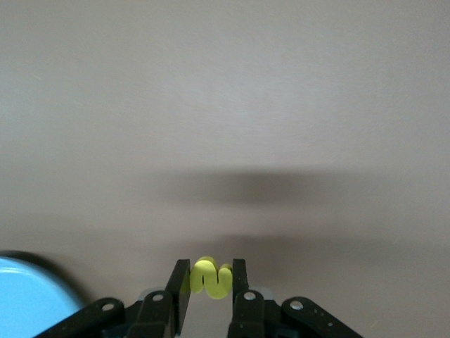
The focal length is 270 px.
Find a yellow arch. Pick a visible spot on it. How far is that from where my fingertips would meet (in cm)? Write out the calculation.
Where the fingertips would meet: at (210, 275), depth: about 16.4 cm
Yellow arch: at (216, 279), depth: about 14.9 cm
Ahead = object depth - fingertip depth = 14.9 - 16.4 = -1.5 cm
Right of the fingertips: about 0.4 cm
Down from the fingertips: about -0.3 cm
Straight-line distance = sqrt(ahead^2 + right^2 + down^2) = sqrt((-1.5)^2 + 0.4^2 + (-0.3)^2) = 1.6 cm
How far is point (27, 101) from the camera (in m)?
0.255
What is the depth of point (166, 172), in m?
0.250
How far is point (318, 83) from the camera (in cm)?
22.6
